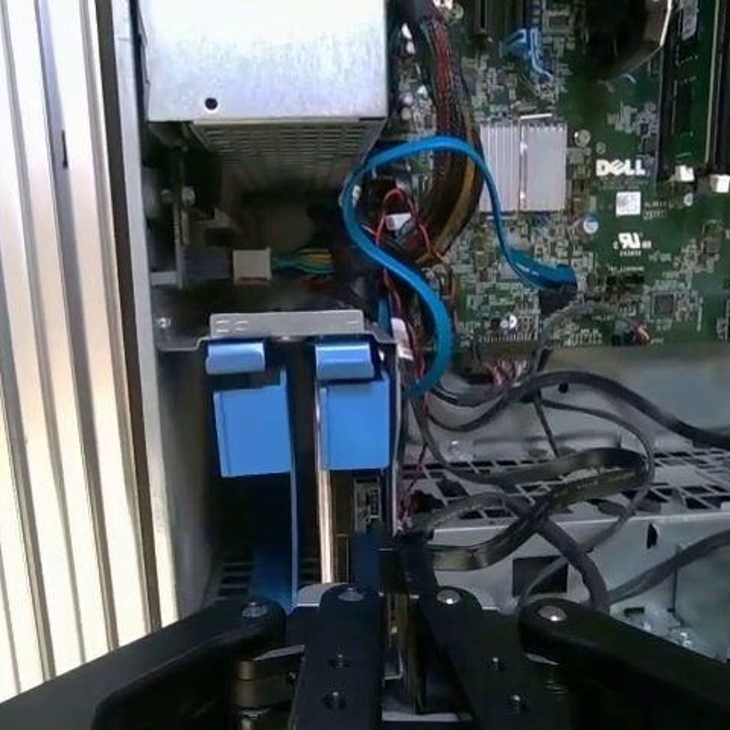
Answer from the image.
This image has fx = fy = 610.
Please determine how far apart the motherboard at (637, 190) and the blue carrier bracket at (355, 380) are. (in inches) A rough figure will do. 9 in
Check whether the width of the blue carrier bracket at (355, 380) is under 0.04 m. yep
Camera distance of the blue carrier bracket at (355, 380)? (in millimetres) 178 mm
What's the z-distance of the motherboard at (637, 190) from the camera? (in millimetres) 313 mm
